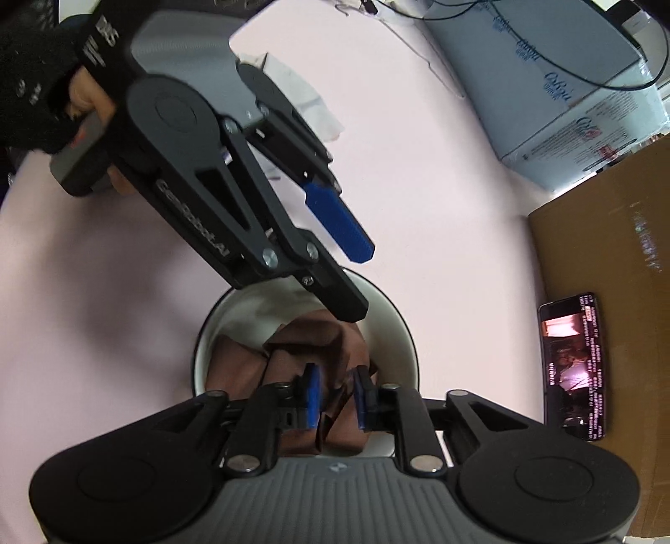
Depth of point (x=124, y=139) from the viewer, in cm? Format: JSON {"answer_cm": 7.5}
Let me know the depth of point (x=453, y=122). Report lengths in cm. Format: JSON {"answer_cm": 37.3}
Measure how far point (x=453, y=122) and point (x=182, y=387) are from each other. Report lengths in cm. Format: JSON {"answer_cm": 44.8}
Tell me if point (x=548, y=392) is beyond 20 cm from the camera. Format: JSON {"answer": true}
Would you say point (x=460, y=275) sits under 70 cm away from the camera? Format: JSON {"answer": true}
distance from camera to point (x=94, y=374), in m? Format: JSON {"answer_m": 0.151}
